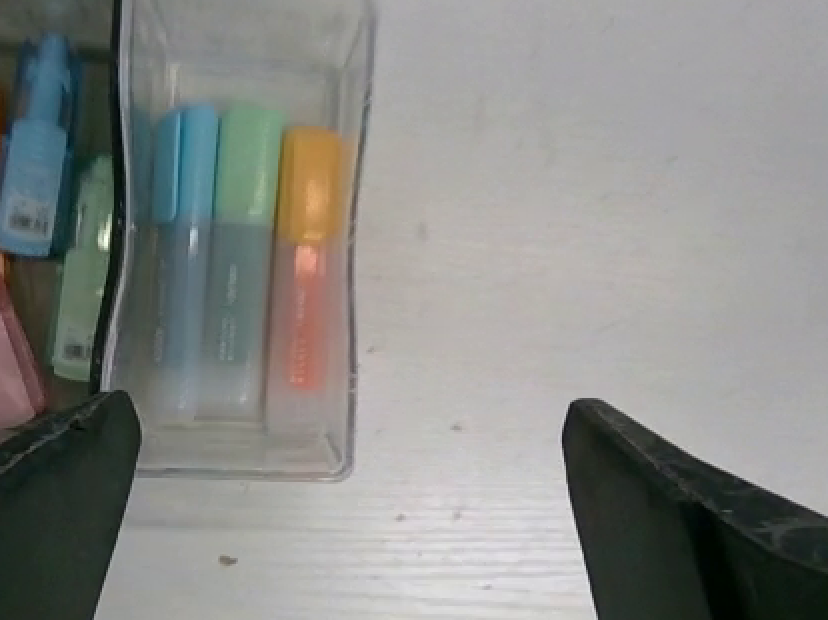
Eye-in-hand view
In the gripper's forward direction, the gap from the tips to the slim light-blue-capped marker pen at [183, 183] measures 14 cm.
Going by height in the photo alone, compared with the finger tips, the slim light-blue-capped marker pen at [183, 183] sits higher.
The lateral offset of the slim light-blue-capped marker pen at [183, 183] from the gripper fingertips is 7 cm left.
